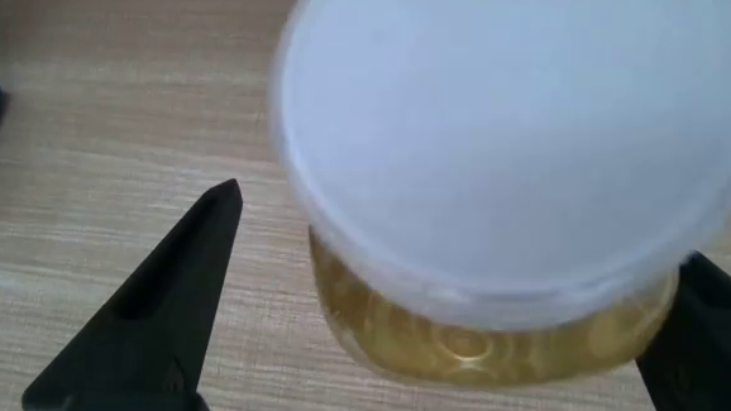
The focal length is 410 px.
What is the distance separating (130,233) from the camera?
223mm

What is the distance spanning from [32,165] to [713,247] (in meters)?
0.38

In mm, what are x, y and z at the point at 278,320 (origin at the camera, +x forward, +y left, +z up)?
(201, 42, -57)

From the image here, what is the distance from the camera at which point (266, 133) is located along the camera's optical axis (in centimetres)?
24.0

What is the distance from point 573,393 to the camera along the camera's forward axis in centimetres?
18.4

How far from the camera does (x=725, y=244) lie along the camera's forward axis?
0.669 ft

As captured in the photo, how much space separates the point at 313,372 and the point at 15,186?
0.678 feet

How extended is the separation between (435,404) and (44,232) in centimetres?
22.7

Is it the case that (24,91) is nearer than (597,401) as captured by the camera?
No

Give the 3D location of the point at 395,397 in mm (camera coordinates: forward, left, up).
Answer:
(187, -14, -88)

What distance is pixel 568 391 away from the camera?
184 millimetres

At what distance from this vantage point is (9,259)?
223 mm

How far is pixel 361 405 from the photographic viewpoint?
0.611 ft

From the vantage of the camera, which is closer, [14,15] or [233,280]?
[233,280]

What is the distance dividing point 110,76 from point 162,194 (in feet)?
0.32

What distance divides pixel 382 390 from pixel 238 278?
0.09 meters

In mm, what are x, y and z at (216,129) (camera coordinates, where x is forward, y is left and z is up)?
(244, 88, 45)

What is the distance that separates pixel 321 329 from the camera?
0.652 ft

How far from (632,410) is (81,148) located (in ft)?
1.06

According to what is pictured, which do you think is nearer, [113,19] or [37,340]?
[37,340]

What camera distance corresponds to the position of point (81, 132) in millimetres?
251
